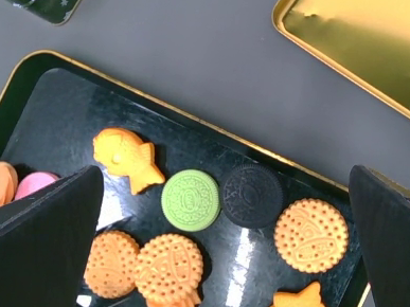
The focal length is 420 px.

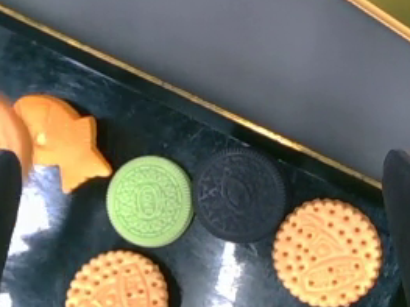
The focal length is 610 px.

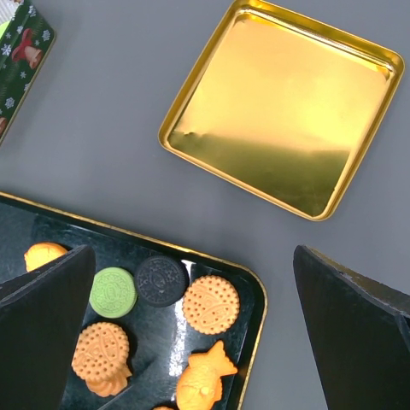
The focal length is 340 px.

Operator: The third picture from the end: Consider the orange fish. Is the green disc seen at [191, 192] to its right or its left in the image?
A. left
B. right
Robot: B.
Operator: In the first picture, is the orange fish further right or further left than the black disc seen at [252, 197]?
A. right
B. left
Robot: B.
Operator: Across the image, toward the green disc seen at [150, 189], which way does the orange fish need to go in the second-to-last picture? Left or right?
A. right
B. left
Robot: A.
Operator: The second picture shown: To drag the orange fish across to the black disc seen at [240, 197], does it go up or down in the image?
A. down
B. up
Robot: A.
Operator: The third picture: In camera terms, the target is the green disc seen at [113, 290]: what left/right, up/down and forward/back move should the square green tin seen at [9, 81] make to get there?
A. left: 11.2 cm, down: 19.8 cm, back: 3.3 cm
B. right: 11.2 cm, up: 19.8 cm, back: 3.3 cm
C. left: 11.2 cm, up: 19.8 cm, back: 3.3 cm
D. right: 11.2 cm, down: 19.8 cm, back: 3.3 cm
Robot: D.
